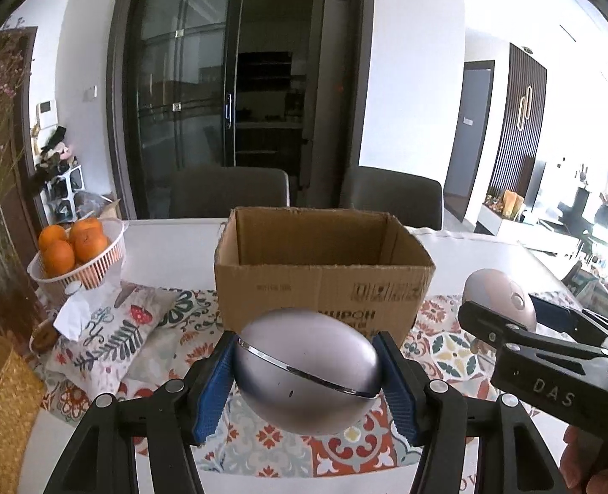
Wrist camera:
Quick one: depth of the open brown cardboard box at (323, 279)?
Options: 24.7 centimeters | 9.6 centimeters | 6.0 centimeters | 15.4 centimeters
Answer: 24.7 centimeters
Report the depth value at the floral fabric tissue pouch at (110, 341).
Options: 15.5 centimeters | 24.6 centimeters
Answer: 24.6 centimeters
Next, the distance between the floral fabric tissue pouch at (110, 341) and pixel (195, 250).
Options: 31.0 centimeters | 14.3 centimeters
Answer: 31.0 centimeters
Would you say pixel (459, 211) lies more than 500 centimeters from where the camera is?
Options: Yes | No
Answer: No
Estimate the camera's range to pixel (467, 93).
Options: 261.8 centimeters | 93.9 centimeters | 156.8 centimeters | 56.2 centimeters
Answer: 261.8 centimeters
